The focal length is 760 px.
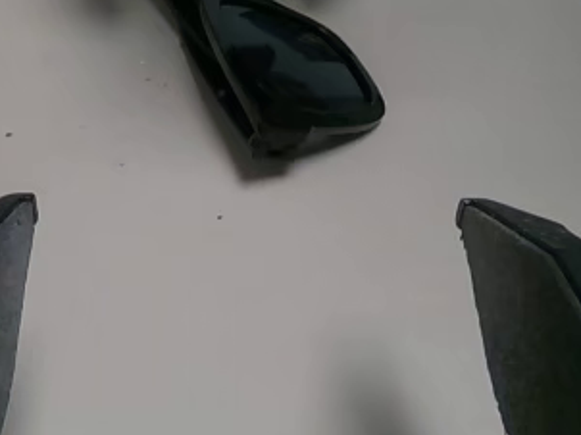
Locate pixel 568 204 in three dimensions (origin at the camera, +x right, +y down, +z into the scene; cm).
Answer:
(6.8, -0.4, 20.0)

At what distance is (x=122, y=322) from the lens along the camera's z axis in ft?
0.549

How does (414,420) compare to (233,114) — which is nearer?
(414,420)

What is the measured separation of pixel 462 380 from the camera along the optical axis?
16.4cm

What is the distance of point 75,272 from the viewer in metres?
0.176

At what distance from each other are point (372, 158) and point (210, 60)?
5.8 centimetres

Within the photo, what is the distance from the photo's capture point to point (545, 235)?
0.105m

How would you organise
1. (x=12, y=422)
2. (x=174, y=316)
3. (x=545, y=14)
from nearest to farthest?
(x=12, y=422), (x=174, y=316), (x=545, y=14)

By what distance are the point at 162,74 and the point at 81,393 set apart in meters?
0.113

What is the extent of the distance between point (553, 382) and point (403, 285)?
0.083 m

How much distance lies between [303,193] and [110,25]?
0.337 ft

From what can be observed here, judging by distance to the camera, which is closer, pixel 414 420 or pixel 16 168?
pixel 414 420

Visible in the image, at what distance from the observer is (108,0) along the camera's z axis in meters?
0.263

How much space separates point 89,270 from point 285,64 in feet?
0.264

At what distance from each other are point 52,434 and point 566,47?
0.194 m

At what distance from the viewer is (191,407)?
0.155 m

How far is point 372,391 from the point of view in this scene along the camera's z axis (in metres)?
0.160

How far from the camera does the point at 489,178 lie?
206 mm

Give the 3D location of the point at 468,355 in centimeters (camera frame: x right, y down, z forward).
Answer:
(3.6, 2.8, 16.8)

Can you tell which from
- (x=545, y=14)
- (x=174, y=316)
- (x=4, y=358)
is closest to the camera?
(x=4, y=358)

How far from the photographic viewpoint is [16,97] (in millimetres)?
222

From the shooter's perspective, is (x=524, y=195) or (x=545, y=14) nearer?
(x=524, y=195)

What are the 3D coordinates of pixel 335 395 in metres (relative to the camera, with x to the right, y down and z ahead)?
(0.008, 0.036, 0.159)
